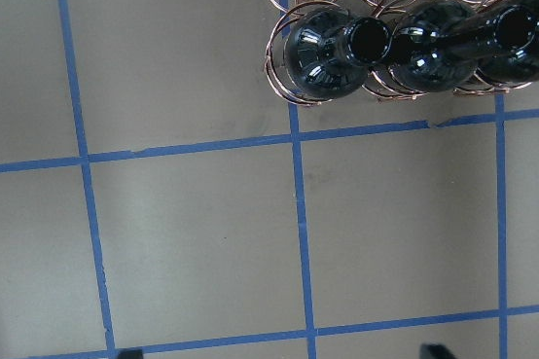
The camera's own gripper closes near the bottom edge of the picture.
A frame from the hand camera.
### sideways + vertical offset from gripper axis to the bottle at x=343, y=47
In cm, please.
right 4.6 cm and up 13.3 cm

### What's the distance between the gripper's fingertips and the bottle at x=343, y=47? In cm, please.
18.3 cm

